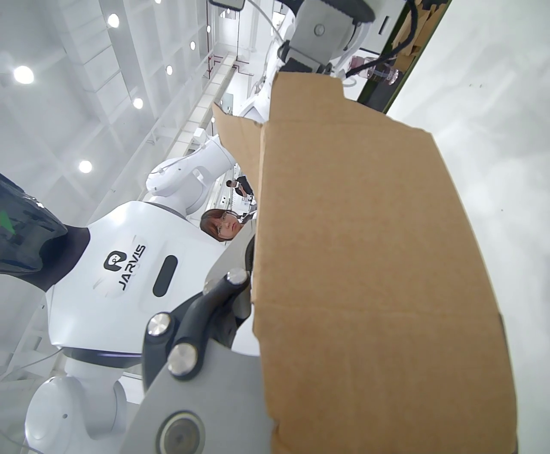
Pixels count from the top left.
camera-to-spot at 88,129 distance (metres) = 3.76
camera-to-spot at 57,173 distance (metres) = 3.39
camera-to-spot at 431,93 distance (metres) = 0.38
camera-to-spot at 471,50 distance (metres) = 0.29
